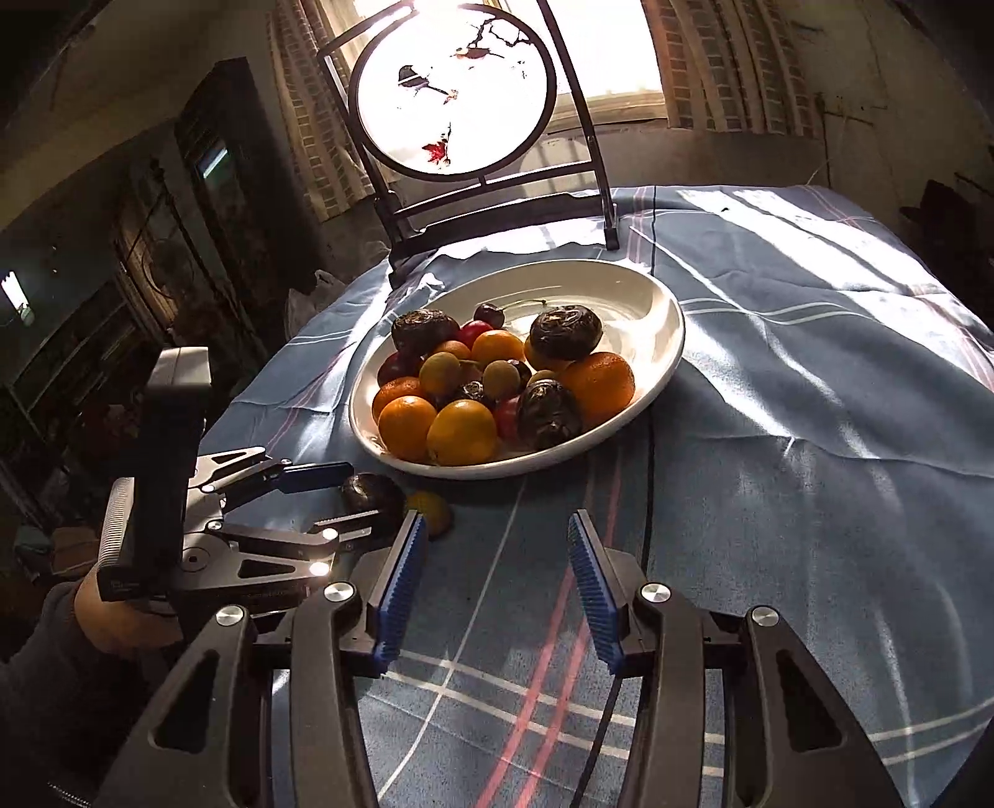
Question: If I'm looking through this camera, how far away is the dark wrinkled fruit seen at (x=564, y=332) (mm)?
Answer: 209 mm

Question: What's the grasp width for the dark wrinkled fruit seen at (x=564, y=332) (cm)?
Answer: 4.2 cm

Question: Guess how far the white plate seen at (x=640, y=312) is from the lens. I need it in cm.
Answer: 28.1 cm

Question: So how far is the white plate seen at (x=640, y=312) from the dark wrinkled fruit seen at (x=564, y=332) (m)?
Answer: 0.110 m

